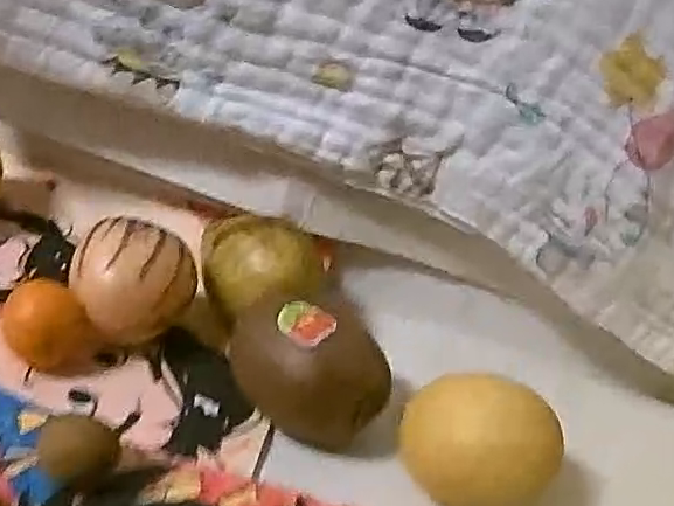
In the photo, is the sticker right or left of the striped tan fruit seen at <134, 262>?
right
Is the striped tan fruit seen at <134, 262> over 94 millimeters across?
no
